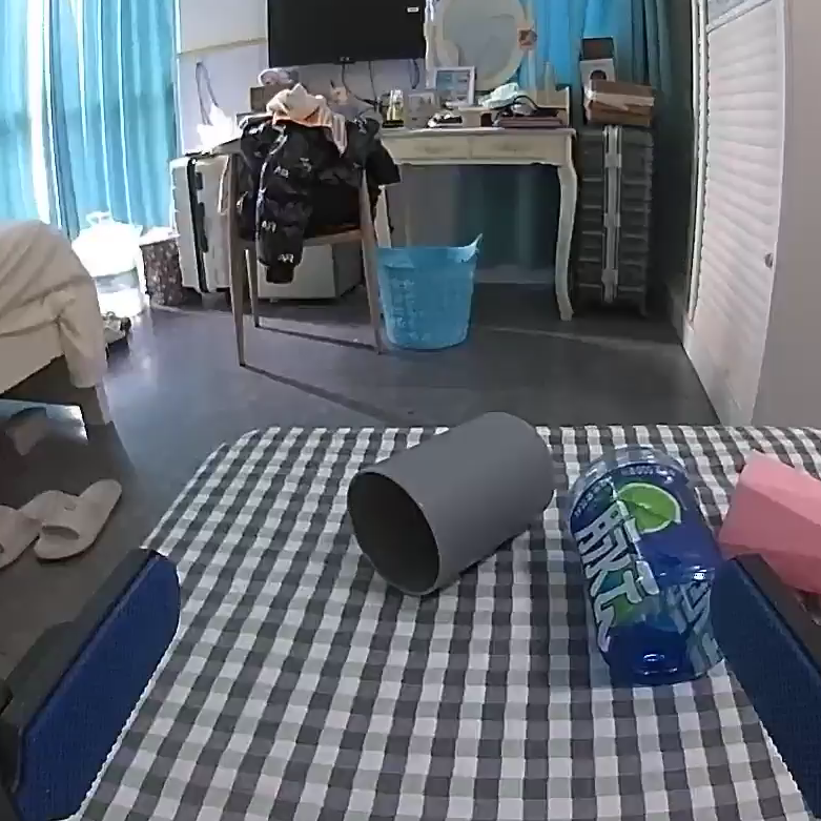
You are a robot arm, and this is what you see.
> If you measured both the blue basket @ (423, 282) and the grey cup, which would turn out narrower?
grey cup
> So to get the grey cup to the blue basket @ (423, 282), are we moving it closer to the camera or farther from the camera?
farther
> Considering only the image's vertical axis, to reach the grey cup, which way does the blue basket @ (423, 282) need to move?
down
